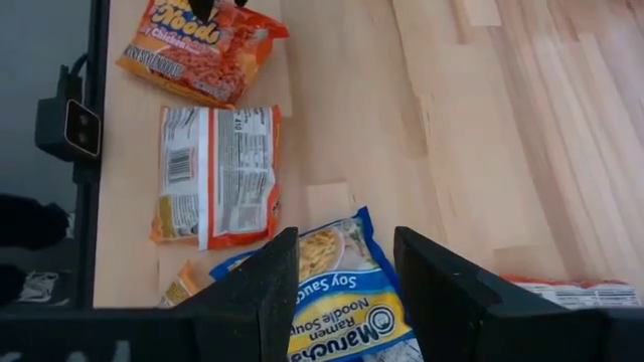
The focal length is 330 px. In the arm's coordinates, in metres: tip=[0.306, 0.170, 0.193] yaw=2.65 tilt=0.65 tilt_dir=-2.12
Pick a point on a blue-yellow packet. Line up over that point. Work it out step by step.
Blue-yellow packet: at (349, 325)
Going straight down, the gripper lands at: (322, 264)
Error right in the image ≈ 0.021 m
Error up in the image ≈ -0.047 m
Image right, in the arm's axes = (cos(yaw), sin(yaw)) = (cos(2.65), sin(2.65)) = (-0.882, 0.472)
Image up, in the arm's axes = (-sin(yaw), cos(yaw)) = (-0.472, -0.882)
Move = error right · image right + error up · image up = 0.021 · (-0.882, 0.472) + (-0.047) · (-0.472, -0.882) = (0.004, 0.051) m
Goal = tip + move = (0.306, 0.170) + (0.004, 0.051) = (0.310, 0.221) m
Distance to move = √(0.004² + 0.051²) = 0.051 m
Lined up before moving (within 0.02 m)? 0.051 ≥ 0.02, so no
